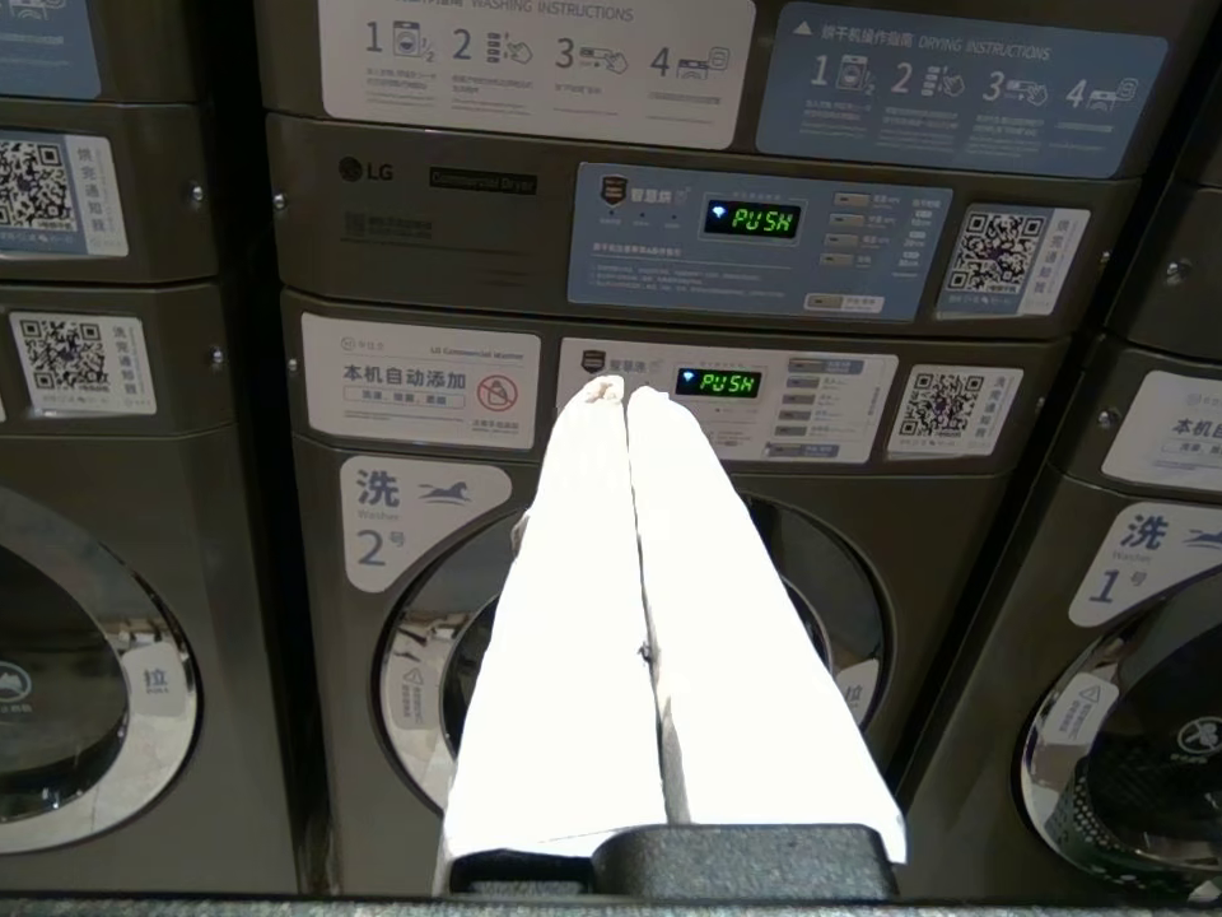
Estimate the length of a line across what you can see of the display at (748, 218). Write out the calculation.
Actual size ≈ 6.8 cm
Endpoints: (706, 216), (799, 222)
Size in pixels = sqrt((799 - 706)^2 + (222 - 216)^2) = 93 px
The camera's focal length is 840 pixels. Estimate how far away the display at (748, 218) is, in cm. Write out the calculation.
Depth = focal length * actual size / size in pixels = 840 * 6.8 / 93 = 61.4 cm
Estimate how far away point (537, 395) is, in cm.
66.8
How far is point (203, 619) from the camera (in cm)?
80.8
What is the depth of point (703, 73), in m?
0.544
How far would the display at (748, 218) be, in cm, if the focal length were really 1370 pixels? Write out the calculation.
Depth = focal length * actual size / size in pixels = 1370 * 6.8 / 93 = 100.2 cm
